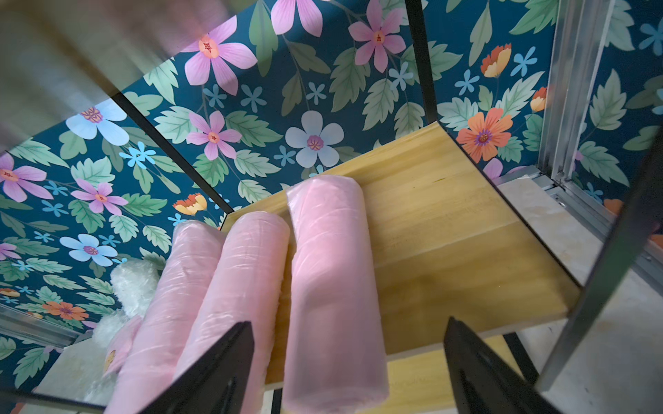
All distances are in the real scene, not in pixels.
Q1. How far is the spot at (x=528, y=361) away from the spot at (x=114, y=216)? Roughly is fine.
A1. About 63 cm.

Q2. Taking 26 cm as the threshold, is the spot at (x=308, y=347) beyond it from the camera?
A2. No.

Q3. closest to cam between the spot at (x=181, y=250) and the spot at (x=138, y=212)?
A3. The spot at (x=181, y=250).

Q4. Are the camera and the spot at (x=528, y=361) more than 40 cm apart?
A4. No.

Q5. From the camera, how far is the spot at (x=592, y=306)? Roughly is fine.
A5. About 10 cm.

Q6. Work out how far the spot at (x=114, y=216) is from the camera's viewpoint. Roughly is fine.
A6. About 42 cm.

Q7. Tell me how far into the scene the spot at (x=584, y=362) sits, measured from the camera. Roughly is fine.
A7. About 22 cm.

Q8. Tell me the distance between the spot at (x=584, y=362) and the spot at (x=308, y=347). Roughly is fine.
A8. About 27 cm.

